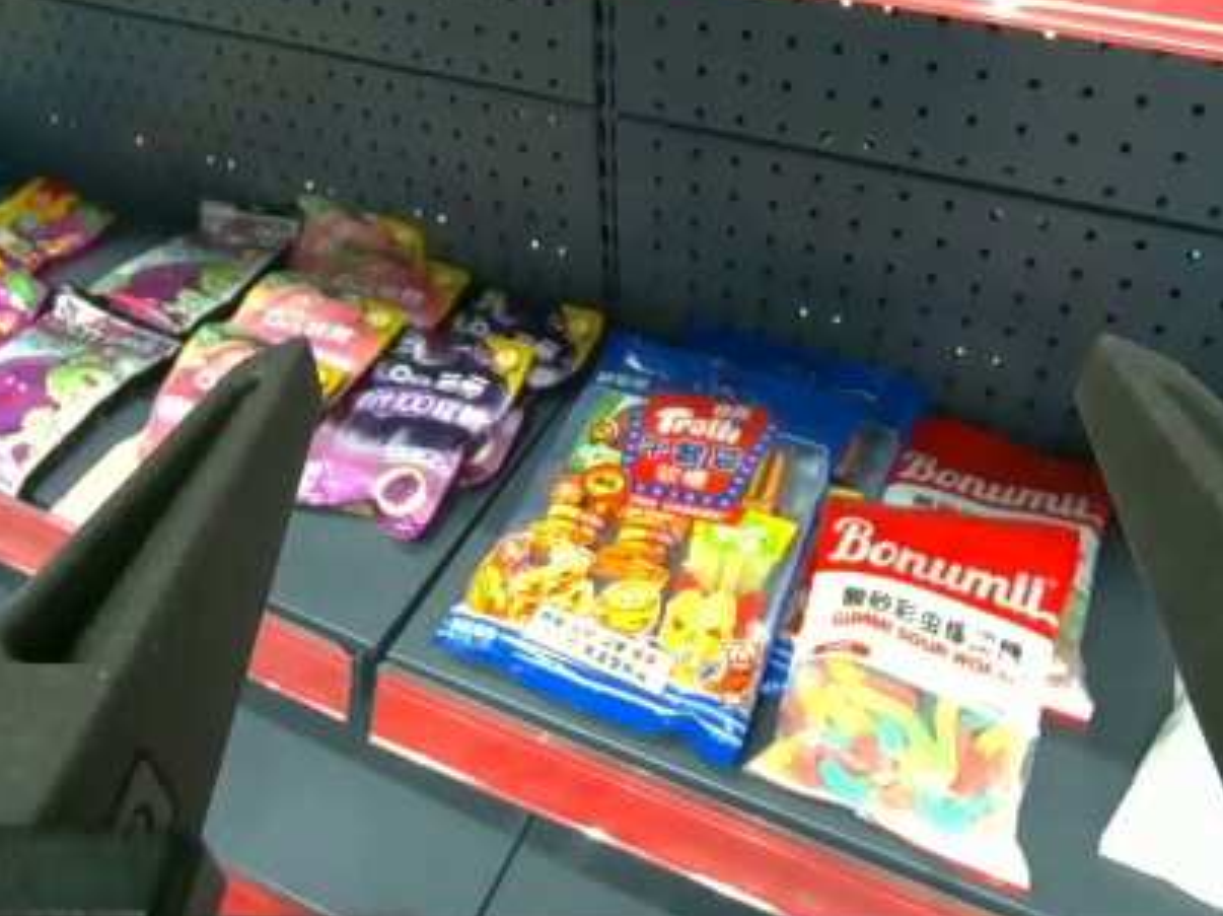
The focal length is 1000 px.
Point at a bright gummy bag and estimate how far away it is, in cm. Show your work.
Location: (682, 546)
Opposite edges: (522, 477), (797, 585)
Span in pixels = √((797 - 522)² + (585 - 477)²) = 295 px
True span ≈ 16.2 cm
Distance = focal length · true span / span in pixels = 1000 · 16.2 / 295 = 54.9 cm
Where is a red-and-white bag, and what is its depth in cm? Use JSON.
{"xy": [941, 655], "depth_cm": 47.2}
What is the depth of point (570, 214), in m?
0.670
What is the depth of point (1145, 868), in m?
0.426
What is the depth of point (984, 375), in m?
0.613
